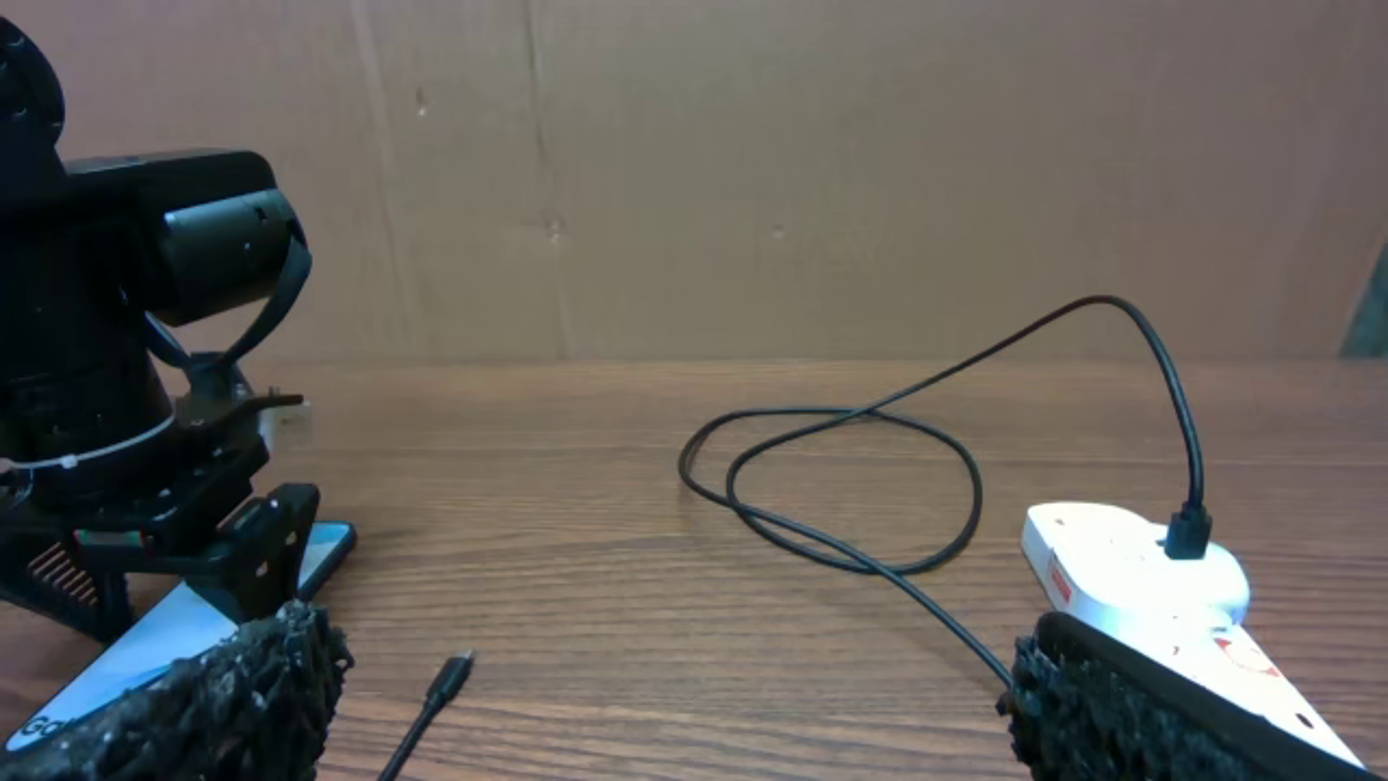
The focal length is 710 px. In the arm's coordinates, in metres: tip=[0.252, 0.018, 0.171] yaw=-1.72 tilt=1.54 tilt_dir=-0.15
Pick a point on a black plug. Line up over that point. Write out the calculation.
Black plug: pixel (1187, 532)
Spot straight below the gripper: below the image
Error right in the image ≈ 0.201 m
Error up in the image ≈ 0.165 m
Image right, in the arm's axes = (cos(yaw), sin(yaw)) = (cos(-1.72), sin(-1.72)) = (-0.149, -0.989)
Image up, in the arm's axes = (-sin(yaw), cos(yaw)) = (0.989, -0.149)
Move = error right · image right + error up · image up = 0.201 · (-0.149, -0.989) + 0.165 · (0.989, -0.149) = (0.133, -0.223) m
New position = tip + move = (0.252, 0.018) + (0.133, -0.223) = (0.385, -0.205) m
Length of the move = √(0.133² + (-0.223)²) = 0.260 m
Lined up before the move (within 0.02 m)? 0.260 ≥ 0.02, so no
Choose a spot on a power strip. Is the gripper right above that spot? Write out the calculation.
Power strip: pixel (1167, 606)
Spot straight below the gripper: below the image
Error right in the image ≈ 0.178 m
Error up in the image ≈ 0.134 m
Image right, in the arm's axes = (cos(yaw), sin(yaw)) = (cos(-1.72), sin(-1.72)) = (-0.149, -0.989)
Image up, in the arm's axes = (-sin(yaw), cos(yaw)) = (0.989, -0.149)
Move = error right · image right + error up · image up = 0.178 · (-0.149, -0.989) + 0.134 · (0.989, -0.149) = (0.106, -0.196) m
New position = tip + move = (0.252, 0.018) + (0.106, -0.196) = (0.358, -0.178) m
Length of the move = √(0.106² + (-0.196)²) = 0.223 m
Lined up (within 0.02 m)? 0.223 ≥ 0.02, so no
